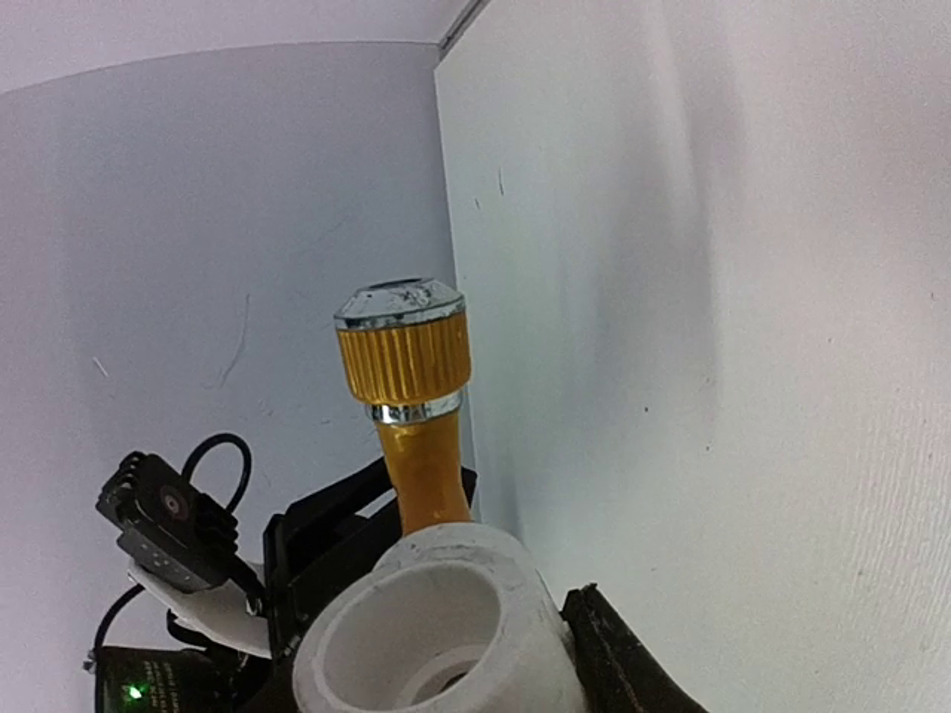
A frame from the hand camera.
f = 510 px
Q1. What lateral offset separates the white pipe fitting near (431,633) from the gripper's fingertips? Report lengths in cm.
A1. Left 0.9 centimetres.

